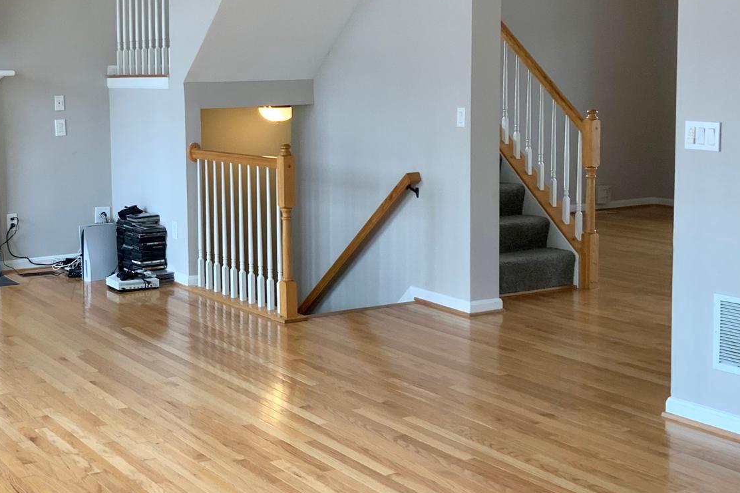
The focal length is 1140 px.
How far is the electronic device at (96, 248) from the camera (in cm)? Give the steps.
Edge pixels: (98, 223), (99, 281)
Real size ~ 41.7 cm
Apparent size = sqrt((99 - 98)**2 + (281 - 223)**2) = 58 px
Depth = focal length * real size / apparent size = 1140 * 41.7 / 58 = 819.6 cm
